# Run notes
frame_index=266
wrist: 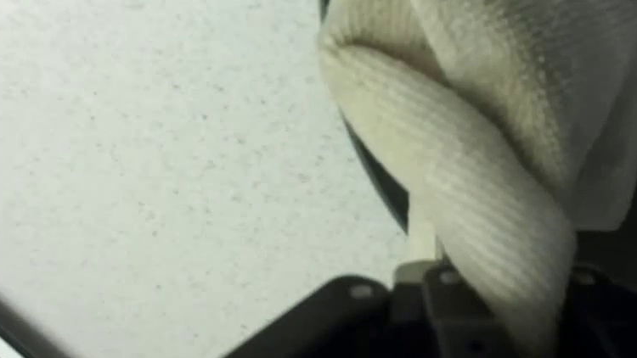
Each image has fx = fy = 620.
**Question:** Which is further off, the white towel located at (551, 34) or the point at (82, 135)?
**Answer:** the point at (82, 135)

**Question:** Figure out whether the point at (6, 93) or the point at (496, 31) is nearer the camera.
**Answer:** the point at (496, 31)

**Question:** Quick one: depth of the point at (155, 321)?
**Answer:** around 36.0 centimeters

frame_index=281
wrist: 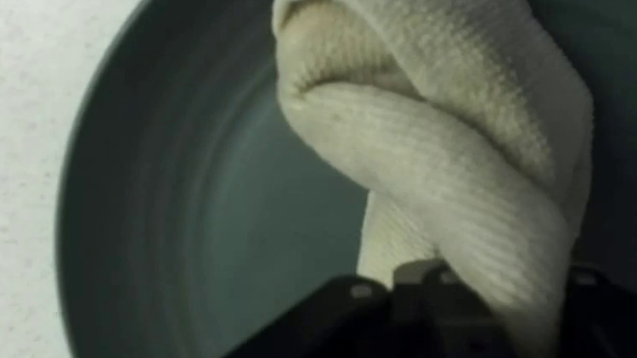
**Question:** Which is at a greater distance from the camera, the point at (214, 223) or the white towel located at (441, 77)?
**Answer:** the point at (214, 223)

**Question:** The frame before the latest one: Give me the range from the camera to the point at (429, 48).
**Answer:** around 13.5 centimeters

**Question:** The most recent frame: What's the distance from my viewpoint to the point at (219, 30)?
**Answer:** around 18.1 centimeters

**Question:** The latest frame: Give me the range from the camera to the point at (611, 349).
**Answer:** around 9.4 centimeters

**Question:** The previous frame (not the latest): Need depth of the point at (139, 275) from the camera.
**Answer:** around 34.4 centimeters

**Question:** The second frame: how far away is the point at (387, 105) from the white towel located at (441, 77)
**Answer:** around 1.3 centimeters

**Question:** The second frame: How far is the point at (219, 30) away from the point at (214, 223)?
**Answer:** around 7.1 centimeters

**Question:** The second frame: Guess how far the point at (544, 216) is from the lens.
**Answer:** around 12.2 centimeters

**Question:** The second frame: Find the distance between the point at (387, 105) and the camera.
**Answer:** around 12.8 centimeters

